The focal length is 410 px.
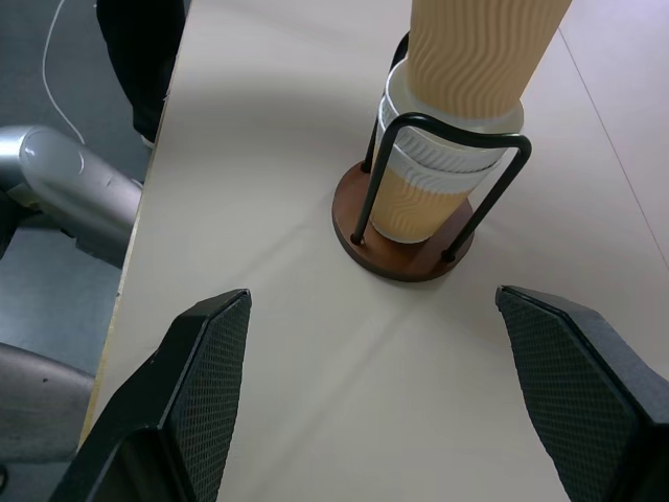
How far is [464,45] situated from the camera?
0.517 feet

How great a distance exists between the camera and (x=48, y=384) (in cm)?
38.8

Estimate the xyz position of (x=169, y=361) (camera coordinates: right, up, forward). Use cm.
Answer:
(-2.6, -1.8, 6.7)

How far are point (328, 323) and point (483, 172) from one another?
128 millimetres

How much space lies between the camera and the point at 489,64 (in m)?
0.161

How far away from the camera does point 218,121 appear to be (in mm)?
326

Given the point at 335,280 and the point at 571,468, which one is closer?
the point at 571,468

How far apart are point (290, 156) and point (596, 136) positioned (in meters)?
0.288

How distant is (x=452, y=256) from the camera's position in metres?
0.269

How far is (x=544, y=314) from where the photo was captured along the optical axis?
0.270ft

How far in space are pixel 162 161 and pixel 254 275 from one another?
0.115m

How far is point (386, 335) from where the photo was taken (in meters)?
0.262

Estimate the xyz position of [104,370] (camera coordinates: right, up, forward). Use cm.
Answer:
(-13.0, -7.0, 23.3)

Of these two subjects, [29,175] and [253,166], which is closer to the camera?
[253,166]

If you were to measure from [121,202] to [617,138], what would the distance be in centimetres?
50.9

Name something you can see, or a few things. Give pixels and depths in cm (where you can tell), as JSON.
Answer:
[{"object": "cups", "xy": [429, 188], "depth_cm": 21.8}, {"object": "wire cup holder", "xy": [404, 242]}]

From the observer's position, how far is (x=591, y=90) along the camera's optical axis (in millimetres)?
413
